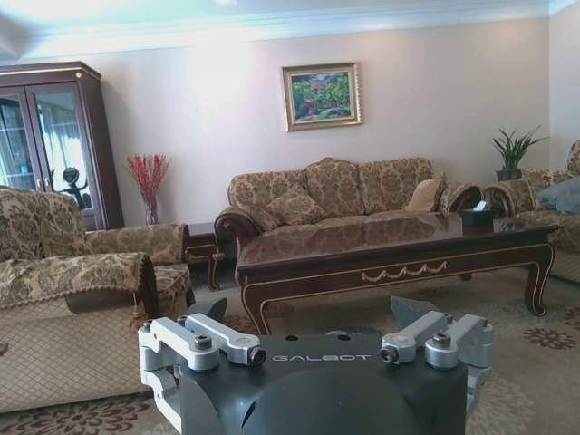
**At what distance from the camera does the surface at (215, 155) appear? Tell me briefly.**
In camera coordinates, the surface at (215, 155) has a depth of 3.72 metres.

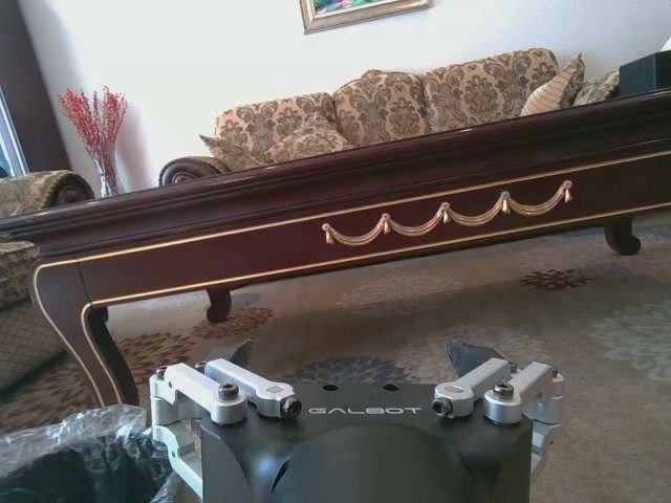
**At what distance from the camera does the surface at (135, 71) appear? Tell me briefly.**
In camera coordinates, the surface at (135, 71) has a depth of 2.74 metres.

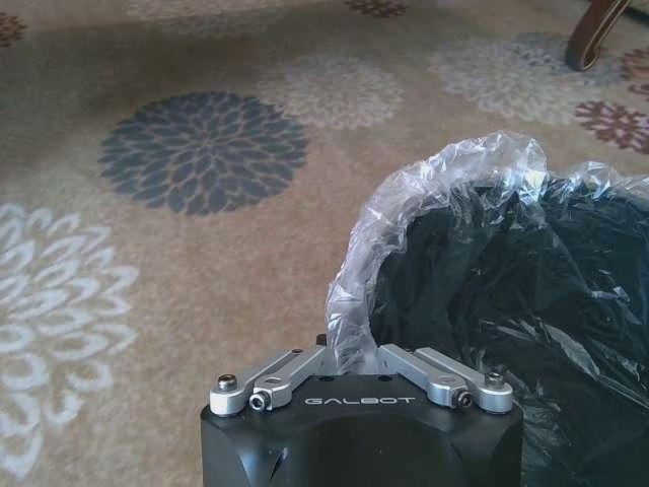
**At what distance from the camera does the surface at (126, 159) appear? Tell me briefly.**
In camera coordinates, the surface at (126, 159) has a depth of 0.71 metres.

